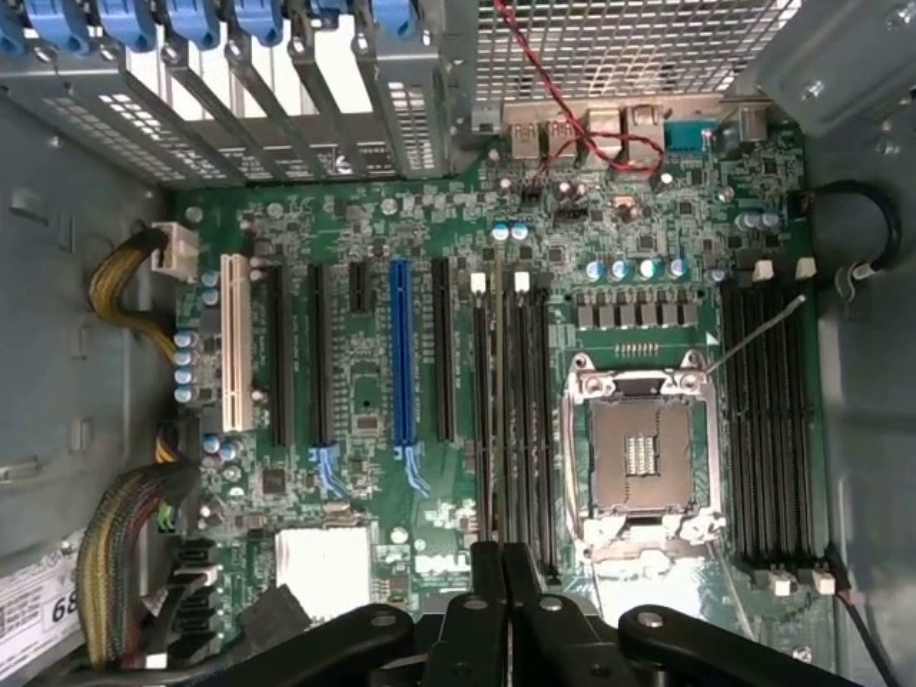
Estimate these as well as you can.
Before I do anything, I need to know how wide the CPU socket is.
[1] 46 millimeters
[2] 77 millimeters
2

